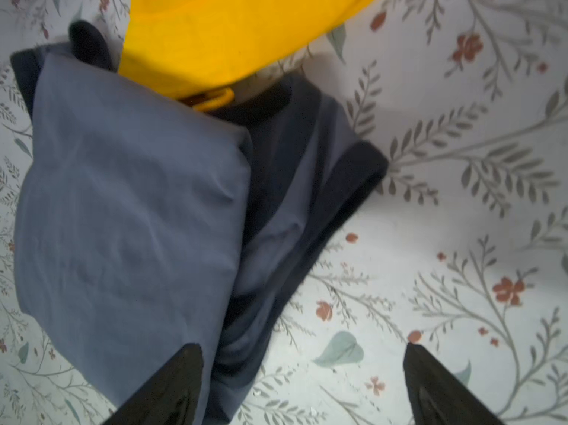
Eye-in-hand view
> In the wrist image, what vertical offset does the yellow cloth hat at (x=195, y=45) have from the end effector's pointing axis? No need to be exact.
up 0.11 meters
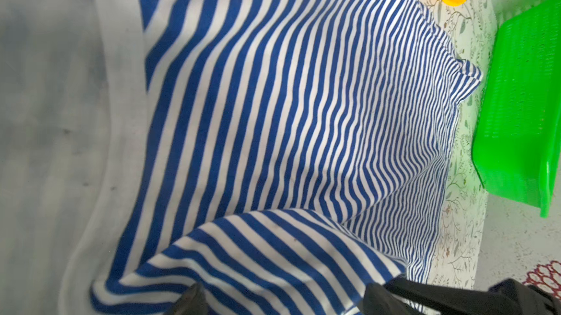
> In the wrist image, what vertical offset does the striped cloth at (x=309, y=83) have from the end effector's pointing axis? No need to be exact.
up 0.07 meters
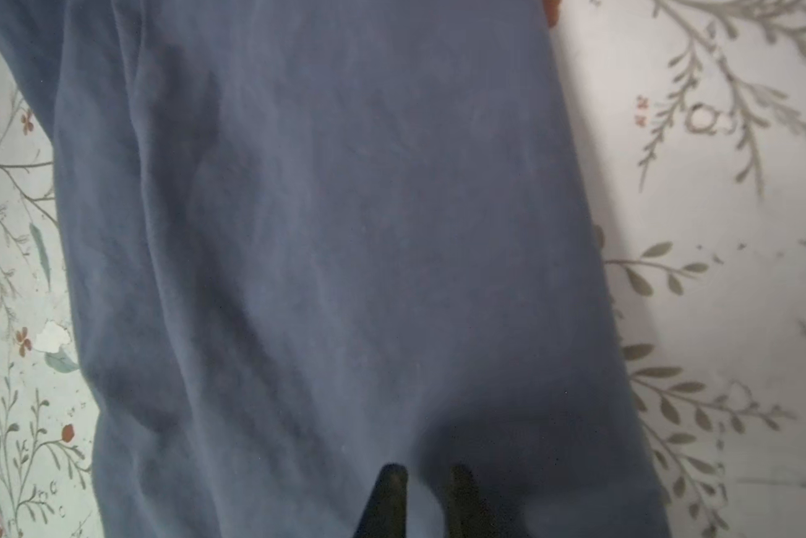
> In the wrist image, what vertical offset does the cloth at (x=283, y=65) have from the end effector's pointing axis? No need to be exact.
up 0.08 meters
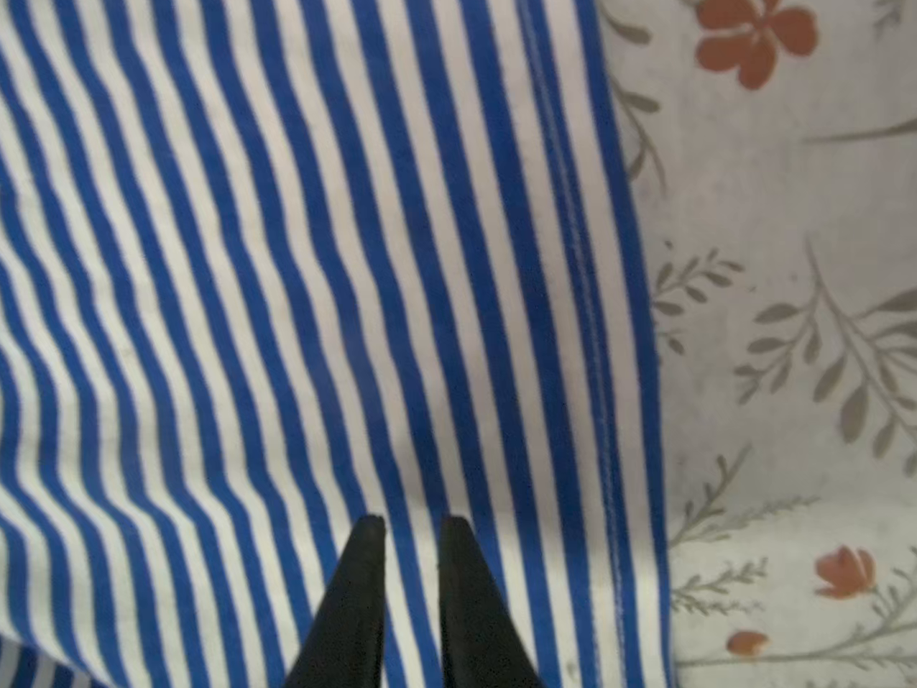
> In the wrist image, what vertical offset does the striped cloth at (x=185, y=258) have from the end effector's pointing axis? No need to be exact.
up 0.04 meters
